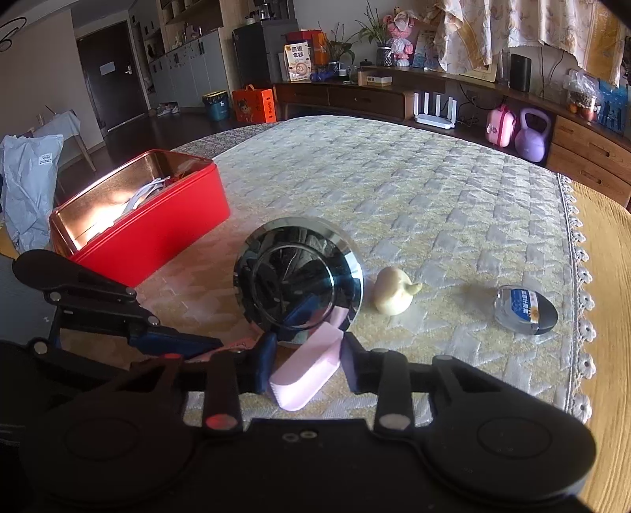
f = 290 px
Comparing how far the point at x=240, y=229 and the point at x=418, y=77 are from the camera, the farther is the point at x=418, y=77.
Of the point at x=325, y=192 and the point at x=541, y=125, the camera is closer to the point at x=325, y=192.
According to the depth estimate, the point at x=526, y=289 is 17.0 cm from the camera.
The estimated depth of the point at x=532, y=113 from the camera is 94.7 cm.
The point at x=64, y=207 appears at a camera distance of 27.7 cm.
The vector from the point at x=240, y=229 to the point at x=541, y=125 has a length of 149.3 cm.
